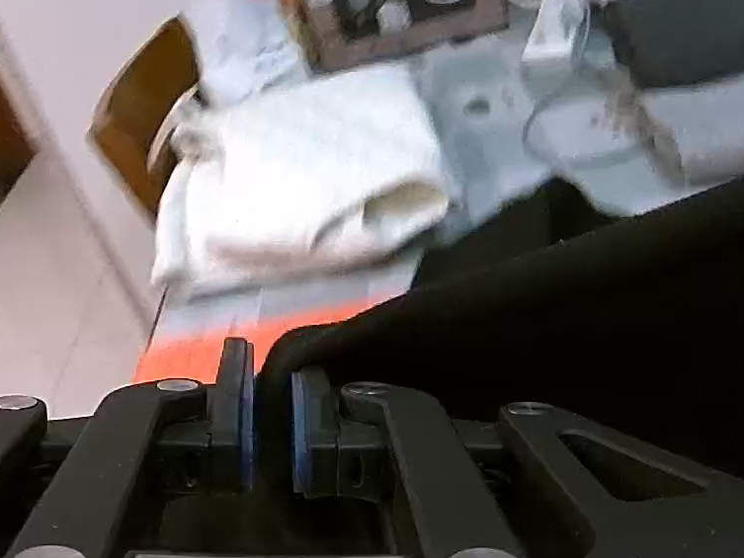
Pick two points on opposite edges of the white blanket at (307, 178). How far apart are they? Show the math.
Real span ≈ 28.0 cm
Endpoints: (159, 212), (439, 148)
Apparent span = √((439 − 159)² + (212 − 148)²) = 287 px
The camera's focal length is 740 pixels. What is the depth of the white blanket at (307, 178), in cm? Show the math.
Depth = focal length × real span ÷ apparent span = 740 × 28.0 ÷ 287 = 72.2 cm
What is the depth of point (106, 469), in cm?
7.6
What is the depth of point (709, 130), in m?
0.55
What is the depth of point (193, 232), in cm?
69.0
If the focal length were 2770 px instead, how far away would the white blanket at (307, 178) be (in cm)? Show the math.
Depth = focal length × real span ÷ apparent span = 2770 × 28.0 ÷ 287 = 270.2 cm
